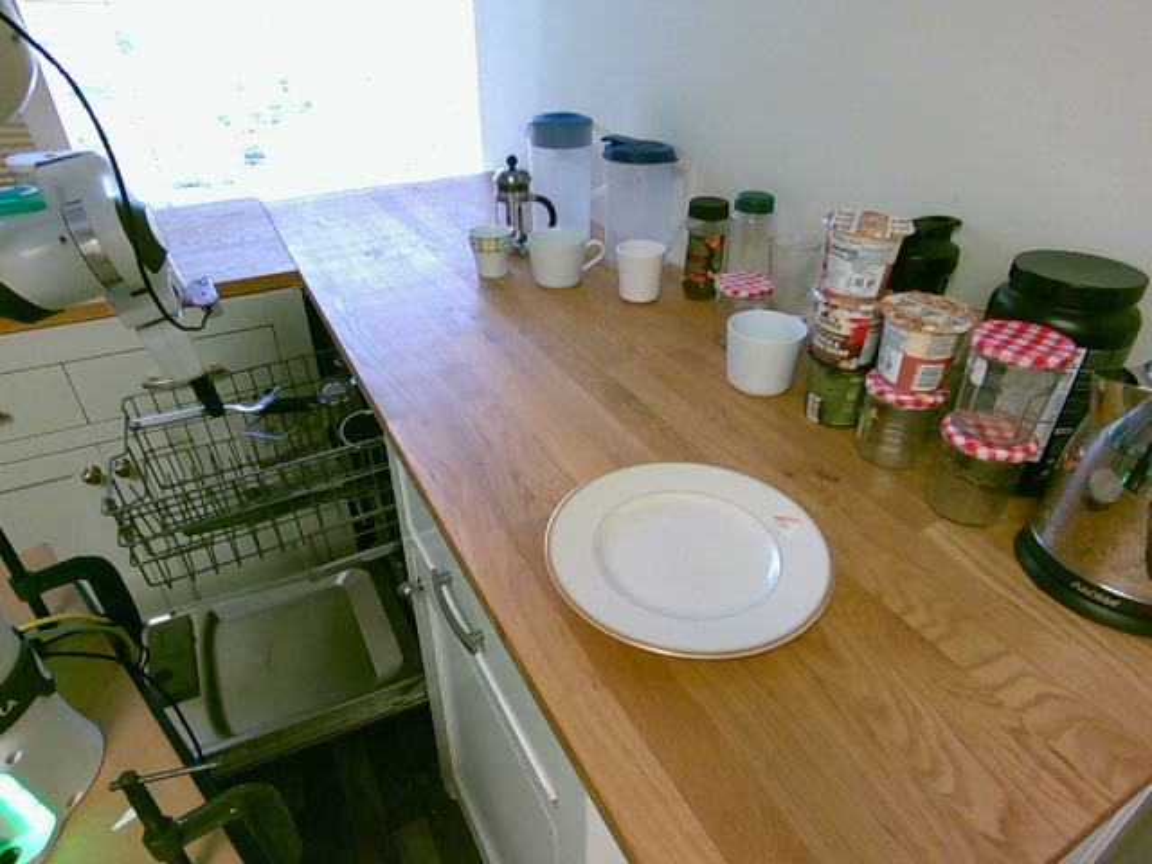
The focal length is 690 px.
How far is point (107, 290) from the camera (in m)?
0.735
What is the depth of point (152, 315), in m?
0.795
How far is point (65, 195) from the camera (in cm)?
71.4
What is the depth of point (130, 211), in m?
0.717
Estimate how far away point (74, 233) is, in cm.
69.0
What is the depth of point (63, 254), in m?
0.689
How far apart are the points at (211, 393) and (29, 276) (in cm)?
28.3
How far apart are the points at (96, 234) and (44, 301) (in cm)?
8.8
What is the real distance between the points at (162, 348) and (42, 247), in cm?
15.9
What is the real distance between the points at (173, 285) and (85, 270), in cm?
13.2
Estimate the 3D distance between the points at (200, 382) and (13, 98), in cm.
43.1
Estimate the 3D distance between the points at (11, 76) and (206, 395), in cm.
46.9
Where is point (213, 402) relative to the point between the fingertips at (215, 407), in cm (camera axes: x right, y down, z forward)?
0.6, -0.7, -1.7
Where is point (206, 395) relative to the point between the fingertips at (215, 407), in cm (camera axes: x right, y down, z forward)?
0.3, -1.6, -2.9
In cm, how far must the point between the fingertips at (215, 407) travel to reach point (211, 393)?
3.4
